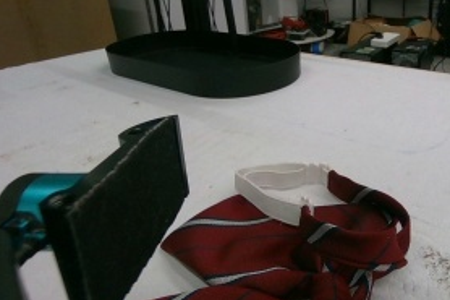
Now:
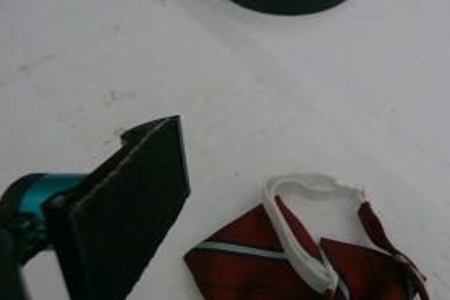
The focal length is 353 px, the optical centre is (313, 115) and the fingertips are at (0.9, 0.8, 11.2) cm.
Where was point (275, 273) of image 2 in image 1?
[255, 229]
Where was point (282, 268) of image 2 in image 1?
[261, 226]
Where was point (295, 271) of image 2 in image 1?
[274, 223]
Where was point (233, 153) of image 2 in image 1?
[207, 174]
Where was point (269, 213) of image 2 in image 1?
[244, 193]
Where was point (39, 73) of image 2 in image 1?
[18, 157]
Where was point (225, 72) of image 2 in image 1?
[194, 132]
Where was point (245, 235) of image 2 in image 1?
[223, 214]
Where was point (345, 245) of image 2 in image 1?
[320, 207]
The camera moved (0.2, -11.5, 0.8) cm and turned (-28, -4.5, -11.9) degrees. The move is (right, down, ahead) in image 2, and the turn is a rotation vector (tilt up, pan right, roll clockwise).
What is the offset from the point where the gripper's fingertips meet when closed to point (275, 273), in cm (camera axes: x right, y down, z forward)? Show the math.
Same point in image 1: (255, 229)
Lens distortion: small
Without the rotation = (255, 229) rotated by (28, 4.5, 11.9) degrees = (281, 42)
Disparity in y = 42 - 273 = -231 px
Pixels from centre = 42 - 115 = -73 px
Depth = (focal length * move down - pixels from centre * move ahead) / disparity = (353 * (-11.5) - (-73) * 0.8) / (-231) = (-4059.5 - (-58.4)) / (-231) = -4001.1 / (-231) = 17.3 cm
Right of the camera = (x - centre x) * depth / focal length = (275 - 313) * 17.3 / 353 = -1.9 cm
Down from the camera = (y - centre y) * depth / focal length = (273 - 115) * 17.3 / 353 = 7.7 cm
Offset = (right, down, depth) - fingertips = (-1.9, 7.7, 17.3) - (0.9, 0.8, 11.2) = (-2.8, 6.9, 6.1) cm
If I closed now, would that point be between the fingertips? no
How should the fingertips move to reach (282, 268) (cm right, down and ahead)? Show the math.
Same point in image 1: (261, 226)
Lens distortion: small
Without the rotation = (261, 226) rotated by (28, 4.5, 11.9) degrees = (287, 40)
Disparity in y = 40 - 268 = -228 px
Pixels from centre = 40 - 115 = -75 px
Depth = (focal length * move down - pixels from centre * move ahead) / disparity = (353 * (-11.5) - (-75) * 0.8) / (-228) = (-4059.5 - (-60)) / (-228) = -3999.5 / (-228) = 17.5 cm
Right of the camera = (x - centre x) * depth / focal length = (282 - 313) * 17.5 / 353 = -1.5 cm
Down from the camera = (y - centre y) * depth / focal length = (268 - 115) * 17.5 / 353 = 7.6 cm
Offset = (right, down, depth) - fingertips = (-1.5, 7.6, 17.5) - (0.9, 0.8, 11.2) = (-2.4, 6.8, 6.3) cm
If I closed now, would that point be between the fingertips? no
